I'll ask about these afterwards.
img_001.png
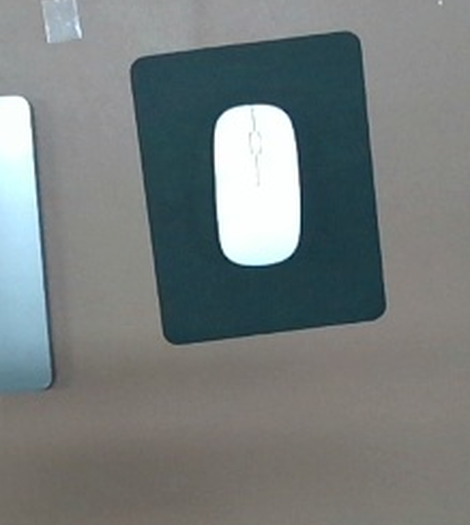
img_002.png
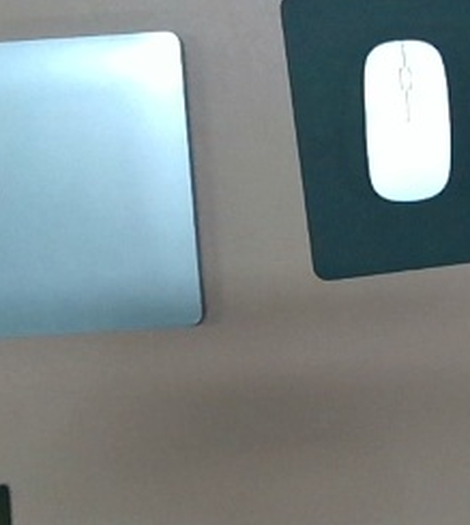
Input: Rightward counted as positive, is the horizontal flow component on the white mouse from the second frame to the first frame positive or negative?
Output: Negative
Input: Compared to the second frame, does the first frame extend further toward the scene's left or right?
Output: Right
